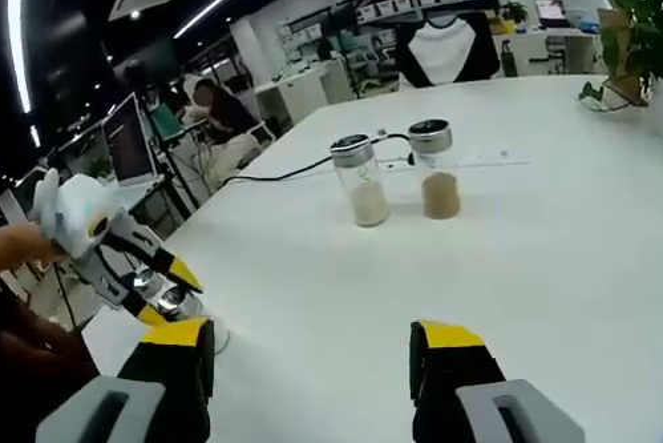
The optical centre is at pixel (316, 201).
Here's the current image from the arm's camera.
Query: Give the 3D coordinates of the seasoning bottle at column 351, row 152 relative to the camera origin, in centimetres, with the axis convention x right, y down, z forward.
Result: (4.9, -5.6, 34.0)
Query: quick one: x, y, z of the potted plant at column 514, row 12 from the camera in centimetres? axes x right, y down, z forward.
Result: (202.3, -184.0, 175.9)
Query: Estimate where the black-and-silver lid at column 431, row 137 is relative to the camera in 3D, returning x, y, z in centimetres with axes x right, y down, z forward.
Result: (13.8, -6.9, 29.7)
